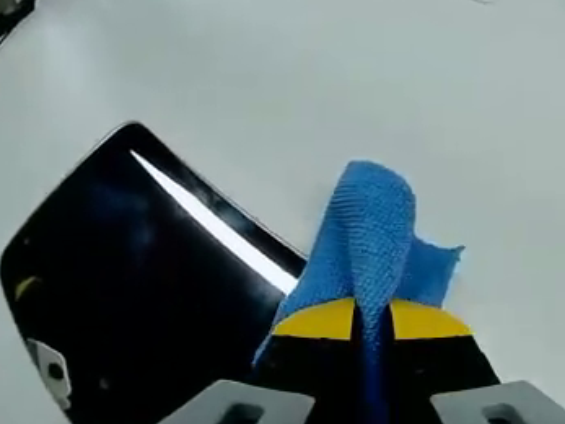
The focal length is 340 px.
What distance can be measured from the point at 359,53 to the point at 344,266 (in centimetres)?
18.2

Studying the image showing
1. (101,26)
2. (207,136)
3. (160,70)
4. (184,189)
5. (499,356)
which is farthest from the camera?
(101,26)

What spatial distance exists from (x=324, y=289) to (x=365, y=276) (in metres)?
0.01

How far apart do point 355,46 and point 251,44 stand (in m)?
0.08

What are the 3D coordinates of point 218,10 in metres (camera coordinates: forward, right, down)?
(0.290, -0.070, -0.190)

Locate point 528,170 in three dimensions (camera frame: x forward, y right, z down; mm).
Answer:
(163, 143, -19)

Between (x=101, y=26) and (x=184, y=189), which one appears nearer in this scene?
(x=184, y=189)

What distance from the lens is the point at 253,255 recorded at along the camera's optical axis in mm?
160

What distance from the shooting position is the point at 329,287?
0.11 meters

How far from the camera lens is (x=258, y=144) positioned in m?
0.20

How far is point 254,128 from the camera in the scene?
206 millimetres

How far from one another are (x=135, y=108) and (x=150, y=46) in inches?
3.38

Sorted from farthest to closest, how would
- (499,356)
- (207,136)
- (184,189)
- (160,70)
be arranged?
(160,70)
(207,136)
(184,189)
(499,356)

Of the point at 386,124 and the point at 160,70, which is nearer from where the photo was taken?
the point at 386,124

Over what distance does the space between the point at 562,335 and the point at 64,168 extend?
315 mm

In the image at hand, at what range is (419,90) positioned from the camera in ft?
0.67

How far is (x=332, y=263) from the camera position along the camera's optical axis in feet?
0.39

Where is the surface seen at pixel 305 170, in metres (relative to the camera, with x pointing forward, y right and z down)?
(0.185, 0.012, -0.022)

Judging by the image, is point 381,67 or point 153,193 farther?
point 381,67

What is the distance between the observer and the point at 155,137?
0.673 ft

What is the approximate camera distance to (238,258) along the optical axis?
160 mm

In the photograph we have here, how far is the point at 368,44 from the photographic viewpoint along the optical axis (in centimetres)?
23.5

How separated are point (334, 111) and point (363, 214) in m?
0.10
